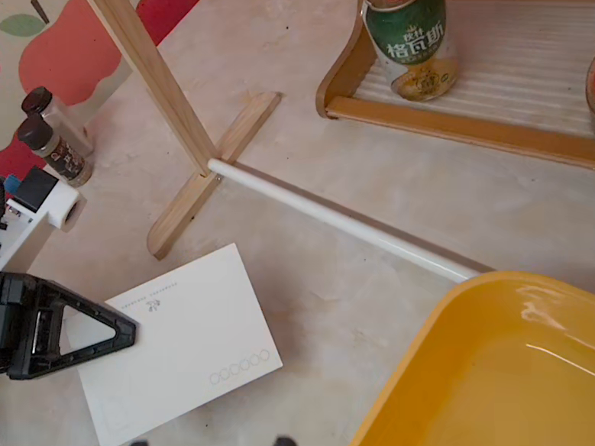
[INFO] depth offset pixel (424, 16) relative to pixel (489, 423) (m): 0.074
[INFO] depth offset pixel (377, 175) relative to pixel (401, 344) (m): 0.089
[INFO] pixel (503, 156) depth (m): 0.461
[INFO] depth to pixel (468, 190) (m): 0.456
